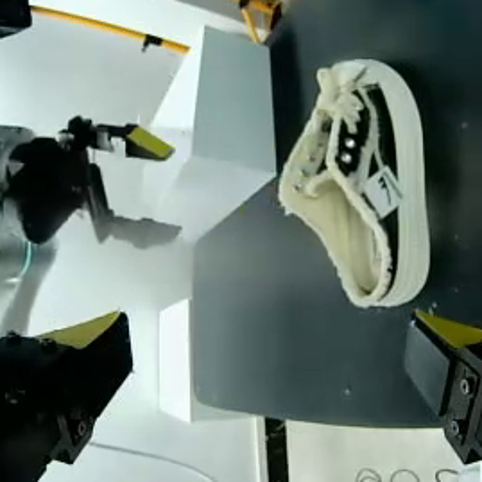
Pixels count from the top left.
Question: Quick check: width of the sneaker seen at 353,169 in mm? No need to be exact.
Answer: 137

